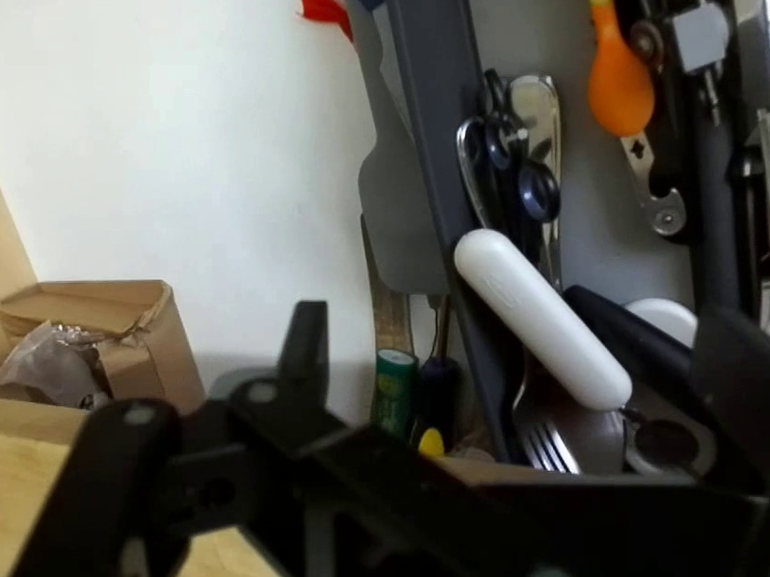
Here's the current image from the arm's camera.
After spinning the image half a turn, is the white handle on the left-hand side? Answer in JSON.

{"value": "yes"}

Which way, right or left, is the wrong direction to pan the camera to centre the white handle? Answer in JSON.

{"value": "left"}

